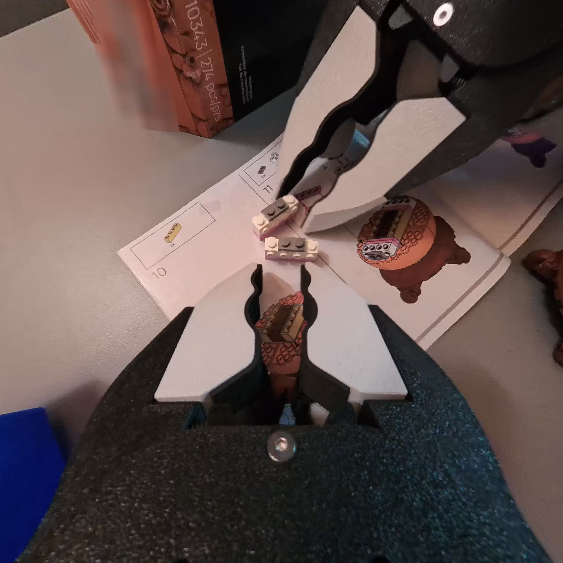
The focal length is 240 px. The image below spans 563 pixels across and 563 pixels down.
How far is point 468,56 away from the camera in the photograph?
8.7 centimetres

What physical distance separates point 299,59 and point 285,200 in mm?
122

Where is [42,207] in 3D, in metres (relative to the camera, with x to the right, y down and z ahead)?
(-0.162, -0.050, 0.160)

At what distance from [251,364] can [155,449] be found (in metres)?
0.030

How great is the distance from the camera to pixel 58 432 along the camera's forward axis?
12.7cm

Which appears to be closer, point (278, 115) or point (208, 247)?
point (208, 247)

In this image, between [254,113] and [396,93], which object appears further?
[254,113]

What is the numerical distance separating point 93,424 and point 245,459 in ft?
0.130

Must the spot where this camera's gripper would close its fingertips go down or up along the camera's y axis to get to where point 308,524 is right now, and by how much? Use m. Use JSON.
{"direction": "down", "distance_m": 0.050}

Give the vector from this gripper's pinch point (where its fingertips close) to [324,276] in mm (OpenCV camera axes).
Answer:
(20, 6, -32)

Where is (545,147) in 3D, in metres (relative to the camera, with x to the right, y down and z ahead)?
(0.210, -0.107, 0.188)

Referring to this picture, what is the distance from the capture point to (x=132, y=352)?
0.139 metres

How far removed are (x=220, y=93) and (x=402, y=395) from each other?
0.197 meters

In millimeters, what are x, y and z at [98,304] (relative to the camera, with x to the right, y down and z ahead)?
(-112, 14, 145)

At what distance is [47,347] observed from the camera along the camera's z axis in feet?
0.452

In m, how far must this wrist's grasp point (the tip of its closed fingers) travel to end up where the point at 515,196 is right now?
0.185

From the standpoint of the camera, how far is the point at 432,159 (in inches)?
4.12

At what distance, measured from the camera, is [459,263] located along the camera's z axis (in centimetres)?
15.2

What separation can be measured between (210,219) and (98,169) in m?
0.091

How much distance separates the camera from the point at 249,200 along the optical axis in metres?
0.168

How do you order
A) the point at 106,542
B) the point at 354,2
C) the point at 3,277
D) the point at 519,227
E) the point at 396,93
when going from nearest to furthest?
the point at 106,542
the point at 354,2
the point at 396,93
the point at 3,277
the point at 519,227

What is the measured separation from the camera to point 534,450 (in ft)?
0.435

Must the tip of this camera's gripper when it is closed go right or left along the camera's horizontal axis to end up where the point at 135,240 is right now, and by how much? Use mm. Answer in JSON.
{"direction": "left", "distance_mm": 97}

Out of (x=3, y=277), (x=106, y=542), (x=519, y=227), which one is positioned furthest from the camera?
(x=519, y=227)

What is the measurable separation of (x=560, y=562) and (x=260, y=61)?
1.093 feet

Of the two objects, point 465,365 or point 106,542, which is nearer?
point 106,542

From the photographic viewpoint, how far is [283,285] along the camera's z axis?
0.153 meters
